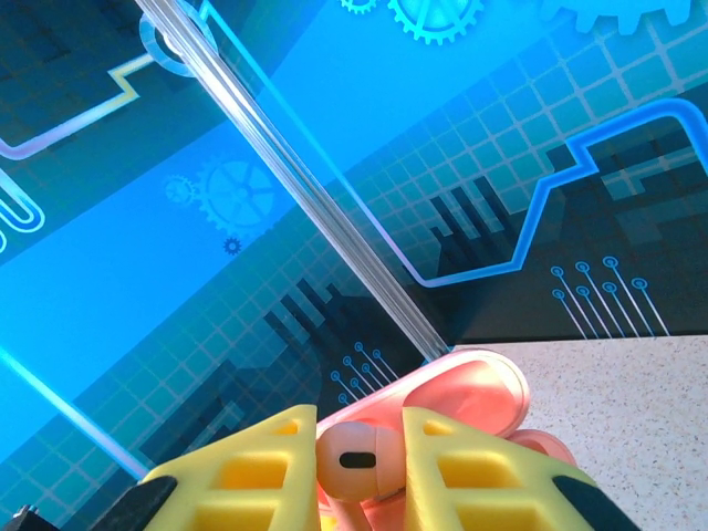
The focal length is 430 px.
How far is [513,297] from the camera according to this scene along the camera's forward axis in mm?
693

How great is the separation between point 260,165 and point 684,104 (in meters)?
0.61

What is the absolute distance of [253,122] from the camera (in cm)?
75.9

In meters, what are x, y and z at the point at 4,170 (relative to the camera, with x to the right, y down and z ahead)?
(-0.472, -0.133, 0.577)

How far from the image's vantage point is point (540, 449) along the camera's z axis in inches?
3.75

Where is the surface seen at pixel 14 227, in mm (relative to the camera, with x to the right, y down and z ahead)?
(-456, -57, 574)

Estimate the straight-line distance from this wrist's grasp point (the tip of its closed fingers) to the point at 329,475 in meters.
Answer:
0.01

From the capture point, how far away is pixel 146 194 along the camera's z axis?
0.67 metres

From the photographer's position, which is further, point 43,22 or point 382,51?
point 43,22

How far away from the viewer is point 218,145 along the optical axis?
746mm

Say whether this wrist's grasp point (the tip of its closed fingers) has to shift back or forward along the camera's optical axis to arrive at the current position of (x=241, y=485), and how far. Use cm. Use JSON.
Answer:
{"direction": "back", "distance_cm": 2.0}

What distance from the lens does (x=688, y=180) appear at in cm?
43.4

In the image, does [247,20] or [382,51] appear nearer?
[382,51]

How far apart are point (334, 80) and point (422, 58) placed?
155 mm

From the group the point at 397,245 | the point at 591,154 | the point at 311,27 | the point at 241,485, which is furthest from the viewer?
the point at 397,245

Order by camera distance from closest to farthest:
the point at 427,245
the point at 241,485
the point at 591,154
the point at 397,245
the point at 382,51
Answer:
the point at 241,485 < the point at 591,154 < the point at 382,51 < the point at 427,245 < the point at 397,245

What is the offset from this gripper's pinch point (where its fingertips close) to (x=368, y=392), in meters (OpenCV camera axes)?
(0.024, 0.200, 0.737)

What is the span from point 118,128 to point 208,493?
73.8 cm

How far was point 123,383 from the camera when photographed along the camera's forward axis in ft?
2.02

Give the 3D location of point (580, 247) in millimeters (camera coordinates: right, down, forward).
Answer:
(292, -30, 560)

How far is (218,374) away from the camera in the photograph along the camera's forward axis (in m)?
0.69

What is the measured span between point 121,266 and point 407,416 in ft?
2.16

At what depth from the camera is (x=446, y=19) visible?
1.568ft

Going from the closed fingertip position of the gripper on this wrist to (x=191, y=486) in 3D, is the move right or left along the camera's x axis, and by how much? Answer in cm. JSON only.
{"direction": "left", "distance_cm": 2.5}

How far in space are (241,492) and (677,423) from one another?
1.820 ft

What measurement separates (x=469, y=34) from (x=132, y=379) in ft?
2.07

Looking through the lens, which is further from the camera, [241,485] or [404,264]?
[404,264]
